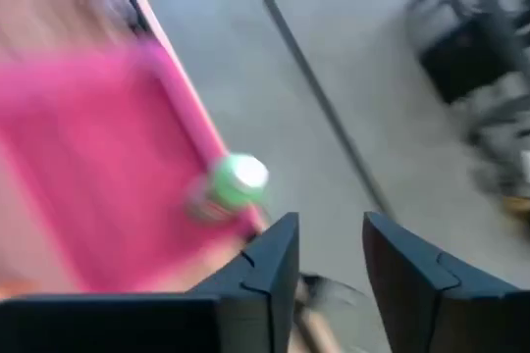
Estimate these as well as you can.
1. Is the green bottle positioned to the left or right of the gripper in this frame?
left
2. What's the distance between the gripper's fingertips and the pink tray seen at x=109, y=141? (in cm)
approximately 38 cm
3. how far till the fingertips are even with the green bottle
(in cm)
approximately 18 cm
